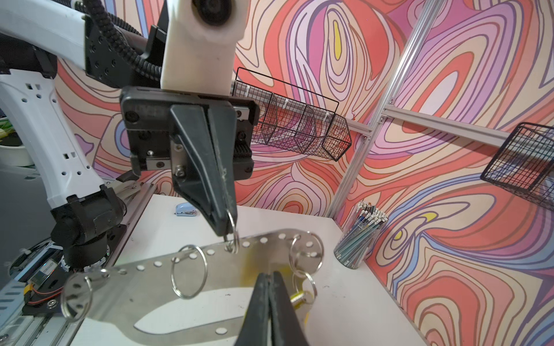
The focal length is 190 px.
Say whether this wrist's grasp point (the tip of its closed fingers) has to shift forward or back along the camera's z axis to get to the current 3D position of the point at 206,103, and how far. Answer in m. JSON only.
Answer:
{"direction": "forward", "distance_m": 0.041}

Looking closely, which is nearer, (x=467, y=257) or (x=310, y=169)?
(x=467, y=257)

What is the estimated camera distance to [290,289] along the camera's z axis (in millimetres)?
104

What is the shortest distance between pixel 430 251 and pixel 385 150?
1.098ft

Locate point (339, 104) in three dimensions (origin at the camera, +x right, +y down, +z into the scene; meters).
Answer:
(0.266, -0.231, 0.698)

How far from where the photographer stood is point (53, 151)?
302mm

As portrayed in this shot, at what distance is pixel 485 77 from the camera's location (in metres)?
0.488

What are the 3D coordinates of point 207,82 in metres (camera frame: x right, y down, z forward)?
(-0.044, -0.063, 0.146)

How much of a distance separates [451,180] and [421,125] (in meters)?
0.170

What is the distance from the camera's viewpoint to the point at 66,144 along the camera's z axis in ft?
1.035

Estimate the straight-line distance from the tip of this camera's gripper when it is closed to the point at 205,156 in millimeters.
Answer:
71

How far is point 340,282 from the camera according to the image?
1.778ft

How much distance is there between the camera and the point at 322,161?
2.565ft

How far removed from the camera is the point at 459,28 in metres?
0.556

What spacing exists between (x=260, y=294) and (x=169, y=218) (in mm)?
559

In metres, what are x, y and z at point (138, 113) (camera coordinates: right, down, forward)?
(-0.079, -0.035, 0.121)

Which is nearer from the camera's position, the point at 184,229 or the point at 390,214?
the point at 184,229

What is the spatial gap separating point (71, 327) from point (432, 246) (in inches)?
30.75

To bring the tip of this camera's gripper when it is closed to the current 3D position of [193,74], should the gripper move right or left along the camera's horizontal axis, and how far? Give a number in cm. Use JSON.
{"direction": "left", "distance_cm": 5.0}

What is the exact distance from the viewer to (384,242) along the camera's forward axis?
64.5 centimetres

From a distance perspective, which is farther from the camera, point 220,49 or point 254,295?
point 220,49

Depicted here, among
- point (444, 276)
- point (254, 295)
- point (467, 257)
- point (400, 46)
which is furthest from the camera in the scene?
point (400, 46)

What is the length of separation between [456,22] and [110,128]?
1.061 meters

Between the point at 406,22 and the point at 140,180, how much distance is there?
100.9cm

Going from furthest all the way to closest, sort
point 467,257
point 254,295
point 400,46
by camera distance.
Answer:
point 400,46
point 467,257
point 254,295

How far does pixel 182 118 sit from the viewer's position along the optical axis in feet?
0.400

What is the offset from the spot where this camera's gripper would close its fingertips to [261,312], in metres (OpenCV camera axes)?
(0.000, -0.005, -0.026)
